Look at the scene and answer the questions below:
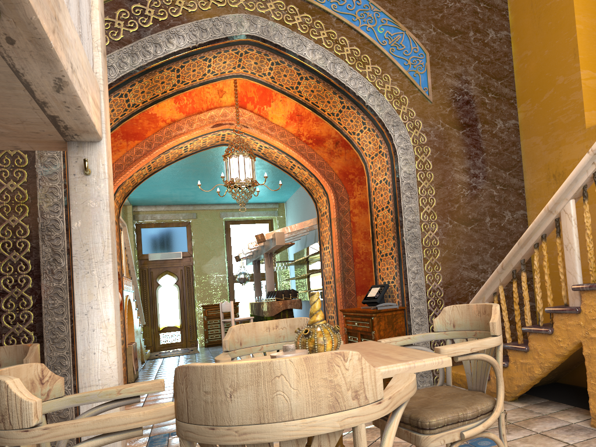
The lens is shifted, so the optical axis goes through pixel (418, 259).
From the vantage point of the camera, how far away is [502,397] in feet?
8.71

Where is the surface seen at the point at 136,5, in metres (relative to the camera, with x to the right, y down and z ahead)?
(-3.07, -2.73, 5.34)

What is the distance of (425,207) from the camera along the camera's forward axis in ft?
21.7

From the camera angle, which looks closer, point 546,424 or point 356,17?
point 546,424

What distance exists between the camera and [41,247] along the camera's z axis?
187 inches

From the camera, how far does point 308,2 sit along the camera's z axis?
6164 mm

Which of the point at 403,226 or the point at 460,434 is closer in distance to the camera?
the point at 460,434

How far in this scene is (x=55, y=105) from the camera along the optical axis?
2.63 meters

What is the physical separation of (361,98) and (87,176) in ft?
12.3

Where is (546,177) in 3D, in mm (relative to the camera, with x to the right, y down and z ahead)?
(1772, -1130, 6898)

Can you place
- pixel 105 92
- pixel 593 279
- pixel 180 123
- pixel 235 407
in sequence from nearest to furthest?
pixel 235 407 < pixel 105 92 < pixel 593 279 < pixel 180 123

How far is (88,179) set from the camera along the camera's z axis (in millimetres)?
3226

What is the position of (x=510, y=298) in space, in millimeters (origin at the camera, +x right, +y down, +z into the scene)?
(1333, 561, 7084)

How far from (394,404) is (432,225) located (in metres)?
5.21

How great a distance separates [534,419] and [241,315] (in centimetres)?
1333

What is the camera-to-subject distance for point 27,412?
153 centimetres

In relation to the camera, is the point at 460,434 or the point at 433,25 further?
the point at 433,25

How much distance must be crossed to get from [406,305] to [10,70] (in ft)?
15.5

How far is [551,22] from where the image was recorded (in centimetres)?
664

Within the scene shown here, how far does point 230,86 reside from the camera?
8.41 metres

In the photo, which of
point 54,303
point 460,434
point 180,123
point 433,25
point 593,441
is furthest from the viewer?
point 180,123

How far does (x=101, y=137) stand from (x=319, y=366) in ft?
9.36

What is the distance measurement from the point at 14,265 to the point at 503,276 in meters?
4.79
